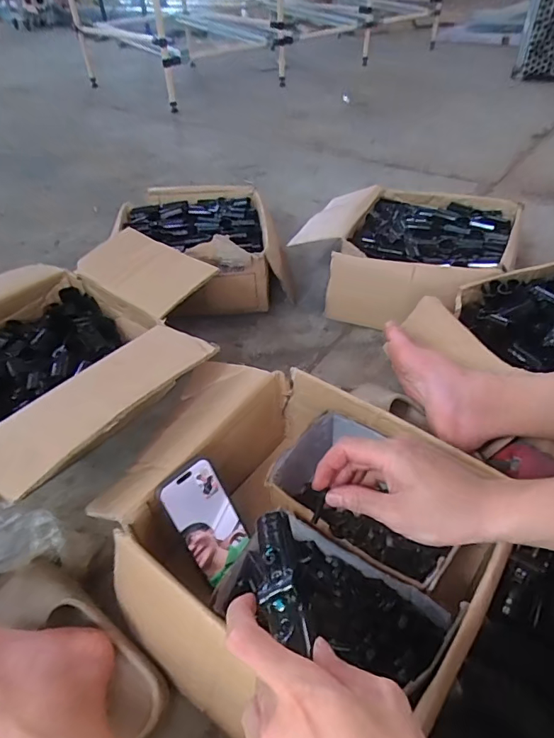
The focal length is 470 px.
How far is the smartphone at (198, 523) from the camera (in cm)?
53.1
